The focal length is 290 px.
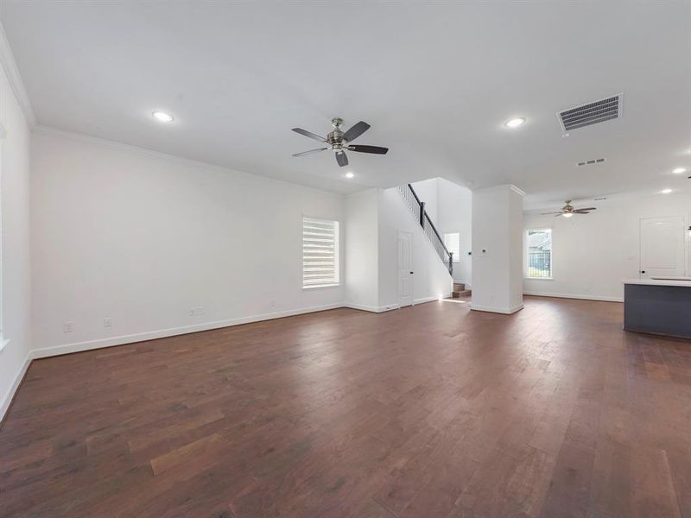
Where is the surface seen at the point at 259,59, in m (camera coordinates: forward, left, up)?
(2.35, 0.71, 1.64)

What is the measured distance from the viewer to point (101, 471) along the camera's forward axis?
5.68 feet

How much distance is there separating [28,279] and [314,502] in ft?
14.2

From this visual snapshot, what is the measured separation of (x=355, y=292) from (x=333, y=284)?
1.91 ft

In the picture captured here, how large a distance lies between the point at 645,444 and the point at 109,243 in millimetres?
6043

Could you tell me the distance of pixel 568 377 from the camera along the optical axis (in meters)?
3.08

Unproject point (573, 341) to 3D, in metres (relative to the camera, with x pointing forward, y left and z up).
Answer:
(4.45, -3.55, -1.28)

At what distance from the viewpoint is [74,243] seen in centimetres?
386

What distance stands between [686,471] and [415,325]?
381cm

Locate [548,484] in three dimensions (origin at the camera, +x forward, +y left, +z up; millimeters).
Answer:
(1618, -1145, -1277)

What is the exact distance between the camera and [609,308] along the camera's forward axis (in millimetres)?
7262

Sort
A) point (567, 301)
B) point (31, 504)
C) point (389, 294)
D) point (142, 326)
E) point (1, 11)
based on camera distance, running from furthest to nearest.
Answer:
1. point (567, 301)
2. point (389, 294)
3. point (142, 326)
4. point (1, 11)
5. point (31, 504)

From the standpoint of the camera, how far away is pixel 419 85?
2664 mm

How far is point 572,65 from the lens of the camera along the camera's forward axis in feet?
7.79

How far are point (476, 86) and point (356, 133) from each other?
3.93 feet

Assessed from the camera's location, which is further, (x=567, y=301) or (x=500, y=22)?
(x=567, y=301)

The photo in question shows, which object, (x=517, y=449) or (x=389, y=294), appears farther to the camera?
(x=389, y=294)

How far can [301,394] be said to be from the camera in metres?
2.70

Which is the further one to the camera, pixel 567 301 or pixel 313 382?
pixel 567 301

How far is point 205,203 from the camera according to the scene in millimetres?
5047

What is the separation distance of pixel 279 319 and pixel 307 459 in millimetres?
4332

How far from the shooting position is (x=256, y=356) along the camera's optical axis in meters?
3.77

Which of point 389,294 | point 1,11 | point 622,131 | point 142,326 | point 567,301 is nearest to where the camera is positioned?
point 1,11
